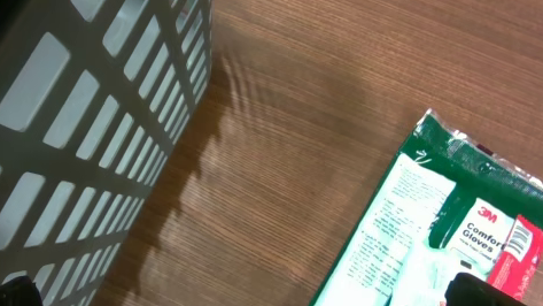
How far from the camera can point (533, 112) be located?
35.6 cm

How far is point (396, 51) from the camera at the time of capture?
14.35 inches

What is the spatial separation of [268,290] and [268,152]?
119mm

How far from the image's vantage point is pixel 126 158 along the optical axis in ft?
0.742

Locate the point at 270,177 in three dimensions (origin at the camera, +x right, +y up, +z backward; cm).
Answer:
(-0.1, -2.2, -33.3)

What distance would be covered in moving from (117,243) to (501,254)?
12.32 inches

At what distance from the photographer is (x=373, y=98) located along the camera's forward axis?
353 millimetres

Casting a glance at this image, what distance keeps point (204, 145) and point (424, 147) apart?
0.196 metres

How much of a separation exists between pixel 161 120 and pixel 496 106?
303 millimetres

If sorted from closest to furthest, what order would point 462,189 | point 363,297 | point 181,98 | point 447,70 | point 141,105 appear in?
point 141,105 → point 181,98 → point 363,297 → point 462,189 → point 447,70

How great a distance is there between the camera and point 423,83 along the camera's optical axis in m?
0.358

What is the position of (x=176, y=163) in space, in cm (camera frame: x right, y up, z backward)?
(-8.6, -1.0, -33.3)

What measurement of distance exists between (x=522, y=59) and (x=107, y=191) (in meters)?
0.386

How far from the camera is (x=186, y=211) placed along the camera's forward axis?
324 millimetres

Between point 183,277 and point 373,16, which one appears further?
point 373,16

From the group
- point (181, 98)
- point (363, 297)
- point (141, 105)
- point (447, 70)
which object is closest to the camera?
point (141, 105)

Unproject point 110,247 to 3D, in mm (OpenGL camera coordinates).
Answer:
(-123, -72, -276)

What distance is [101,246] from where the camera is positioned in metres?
0.252

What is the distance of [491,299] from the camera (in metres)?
0.080

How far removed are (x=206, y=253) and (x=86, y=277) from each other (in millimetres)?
98

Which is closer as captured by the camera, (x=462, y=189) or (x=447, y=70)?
(x=462, y=189)

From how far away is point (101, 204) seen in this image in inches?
8.44
